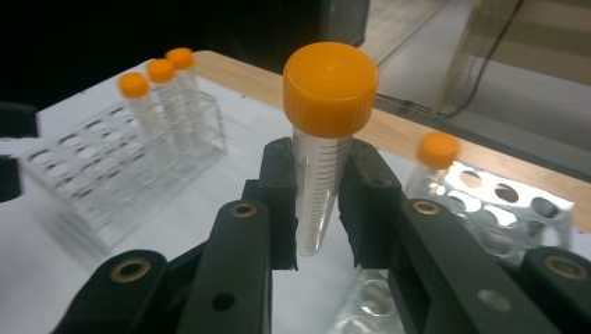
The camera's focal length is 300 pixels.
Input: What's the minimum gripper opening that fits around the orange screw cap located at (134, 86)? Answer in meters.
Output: 0.020 m
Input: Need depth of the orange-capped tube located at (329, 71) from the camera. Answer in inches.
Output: 2.3 in
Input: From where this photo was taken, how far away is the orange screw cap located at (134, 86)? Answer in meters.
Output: 0.223 m
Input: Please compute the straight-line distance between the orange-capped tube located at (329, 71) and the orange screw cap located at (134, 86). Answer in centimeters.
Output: 21.1 cm
